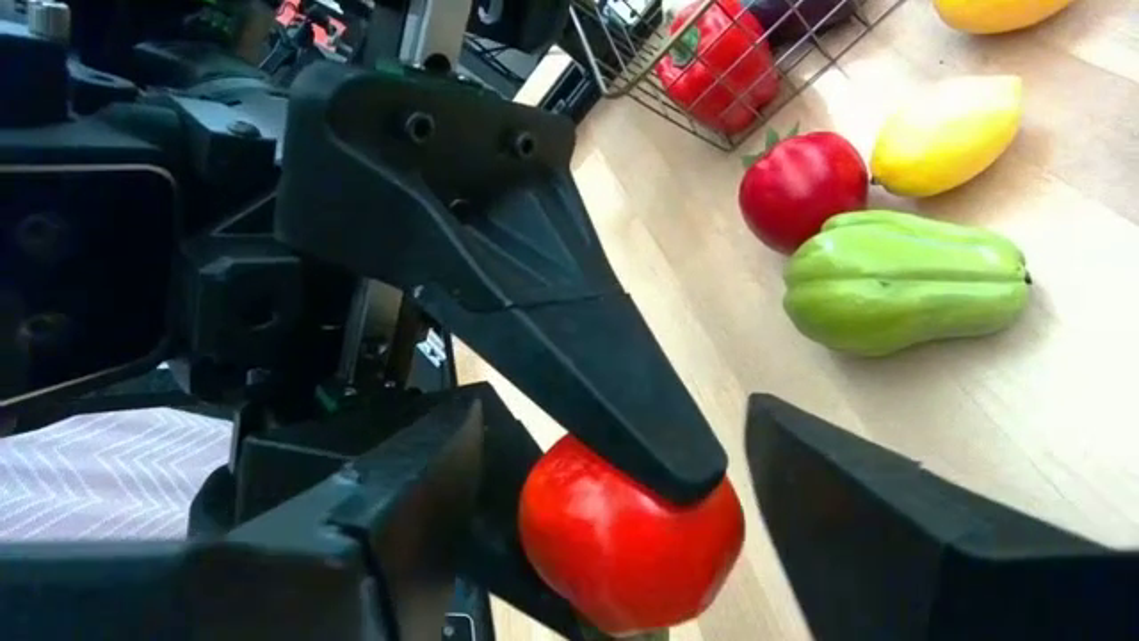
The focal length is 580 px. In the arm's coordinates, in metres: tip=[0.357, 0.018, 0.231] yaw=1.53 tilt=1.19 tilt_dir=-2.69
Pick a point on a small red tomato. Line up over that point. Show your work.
Small red tomato: pixel (627, 533)
Where the gripper would land: (629, 421)
Error right in the picture: about 0.009 m
Error up in the picture: about -0.024 m
Picture right, in the arm's axes = (cos(yaw), sin(yaw)) = (cos(1.53), sin(1.53)) = (0.041, 0.999)
Picture up, in the arm's axes = (-sin(yaw), cos(yaw)) = (-0.999, 0.041)
Move = error right * picture right + error up * picture up = 0.009 * (0.041, 0.999) + (-0.024) * (-0.999, 0.041) = (0.024, 0.008) m
New position = tip + move = (0.357, 0.018) + (0.024, 0.008) = (0.381, 0.026) m
Length of the move = sqrt(0.024^2 + 0.008^2) = 0.025 m
Lined up before the move (within 0.02 m)? 0.025 >= 0.02, so no
